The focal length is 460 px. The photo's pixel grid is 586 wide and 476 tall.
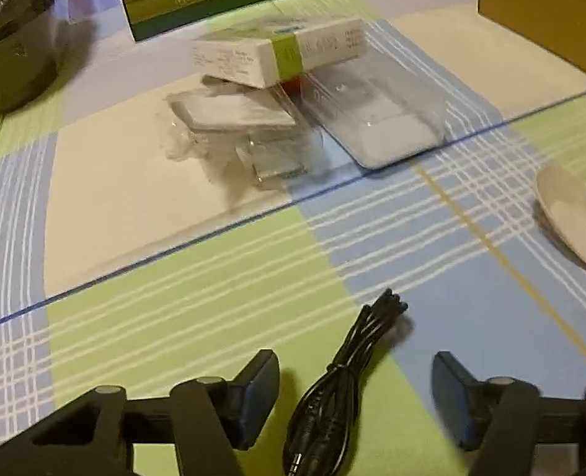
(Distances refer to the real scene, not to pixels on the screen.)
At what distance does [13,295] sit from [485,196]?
0.26 metres

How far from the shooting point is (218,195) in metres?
0.25

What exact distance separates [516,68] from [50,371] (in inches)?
14.07

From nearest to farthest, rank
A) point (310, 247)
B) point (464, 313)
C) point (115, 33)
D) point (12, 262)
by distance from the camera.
point (464, 313) → point (310, 247) → point (12, 262) → point (115, 33)

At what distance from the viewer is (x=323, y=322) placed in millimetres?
191

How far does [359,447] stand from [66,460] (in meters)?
0.12

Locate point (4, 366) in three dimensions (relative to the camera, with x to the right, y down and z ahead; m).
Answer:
(-0.150, 0.063, 0.197)

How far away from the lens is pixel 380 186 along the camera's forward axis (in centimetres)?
24.0

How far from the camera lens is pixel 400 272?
0.20m

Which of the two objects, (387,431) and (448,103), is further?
(448,103)

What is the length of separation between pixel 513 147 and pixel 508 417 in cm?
20.8

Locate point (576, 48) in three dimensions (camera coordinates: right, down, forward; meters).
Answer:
(0.213, -0.150, 0.288)

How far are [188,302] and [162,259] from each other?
0.106 feet

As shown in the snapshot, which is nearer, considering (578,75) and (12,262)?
(12,262)

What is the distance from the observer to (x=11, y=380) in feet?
0.63

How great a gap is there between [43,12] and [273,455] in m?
0.40

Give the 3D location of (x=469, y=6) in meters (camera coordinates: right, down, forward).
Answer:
(0.163, -0.226, 0.384)

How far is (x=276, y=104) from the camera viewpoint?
0.812ft

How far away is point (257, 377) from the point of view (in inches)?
4.91

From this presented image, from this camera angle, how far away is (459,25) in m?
0.35

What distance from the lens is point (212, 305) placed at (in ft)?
0.67

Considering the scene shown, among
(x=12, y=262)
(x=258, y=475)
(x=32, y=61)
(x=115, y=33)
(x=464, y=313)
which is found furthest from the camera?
(x=115, y=33)

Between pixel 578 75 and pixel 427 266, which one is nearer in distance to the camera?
pixel 427 266
